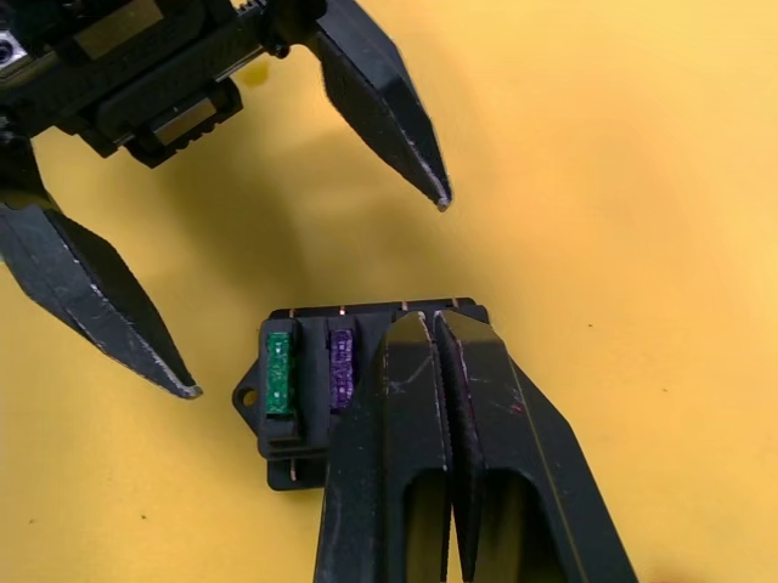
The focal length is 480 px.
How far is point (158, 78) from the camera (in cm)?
11.8
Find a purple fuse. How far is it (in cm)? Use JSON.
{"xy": [342, 339], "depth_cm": 12.7}
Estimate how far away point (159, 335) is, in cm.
10.5
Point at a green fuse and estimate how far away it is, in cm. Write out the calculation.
Location: (280, 340)
Opposite edges: (278, 415), (281, 333)
Size in the image = sqrt((281 - 278)**2 + (415 - 333)**2) = 82 px
True size ~ 2.1 cm
Depth = focal length * true size / size in the image = 480 * 2.1 / 82 = 12.3 cm
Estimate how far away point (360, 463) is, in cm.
6.1
